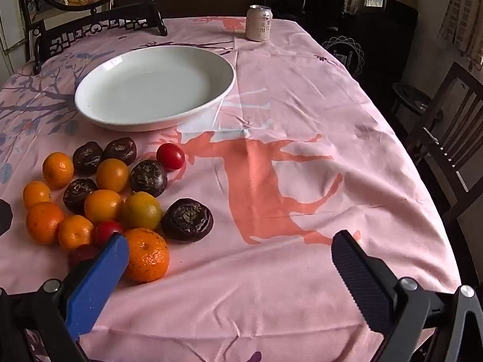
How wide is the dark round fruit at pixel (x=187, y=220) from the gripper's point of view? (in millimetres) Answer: 41 mm
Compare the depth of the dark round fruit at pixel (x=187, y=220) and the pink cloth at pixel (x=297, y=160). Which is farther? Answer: The pink cloth
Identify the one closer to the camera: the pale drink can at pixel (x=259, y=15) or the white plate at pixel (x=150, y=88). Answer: The white plate
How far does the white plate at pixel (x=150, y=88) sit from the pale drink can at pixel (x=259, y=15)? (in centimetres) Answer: 34.0 cm
